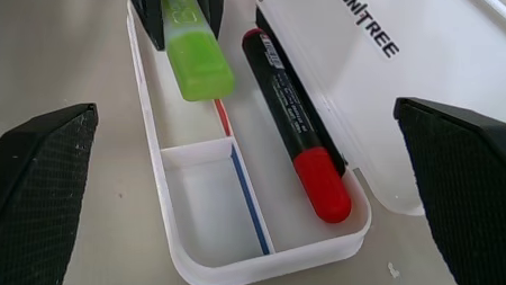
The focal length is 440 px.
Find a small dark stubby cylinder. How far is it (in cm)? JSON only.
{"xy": [321, 177], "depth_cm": 19.5}
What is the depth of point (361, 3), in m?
0.223
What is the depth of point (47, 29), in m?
0.294
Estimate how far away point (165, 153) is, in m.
0.201
